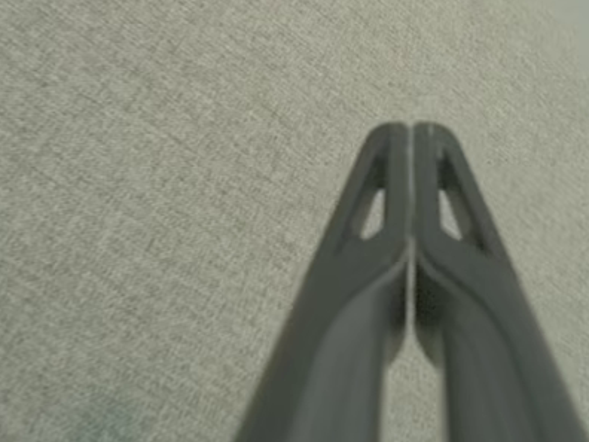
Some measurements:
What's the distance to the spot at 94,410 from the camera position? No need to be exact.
approximately 17 cm

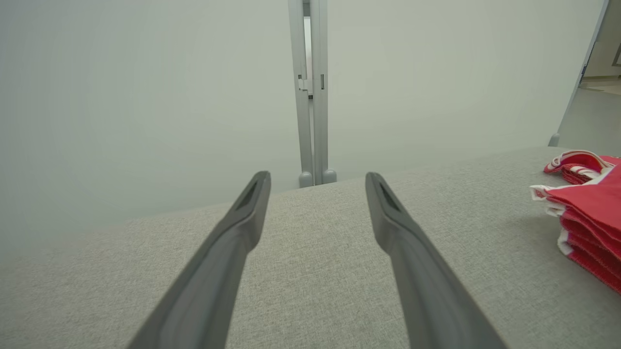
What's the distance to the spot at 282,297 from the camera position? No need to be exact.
approximately 20 cm

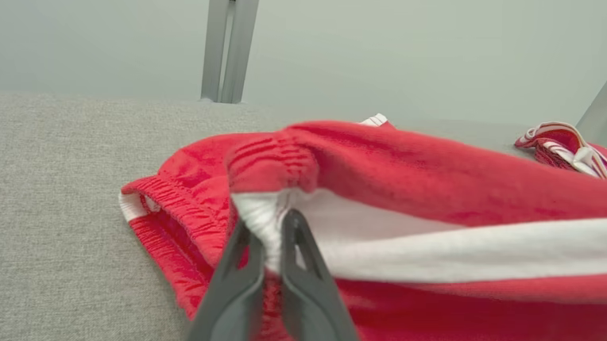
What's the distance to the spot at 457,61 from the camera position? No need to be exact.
approximately 87 cm

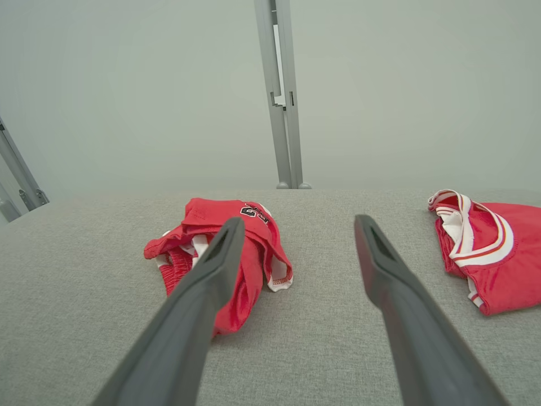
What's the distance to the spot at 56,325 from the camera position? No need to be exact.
approximately 31 cm

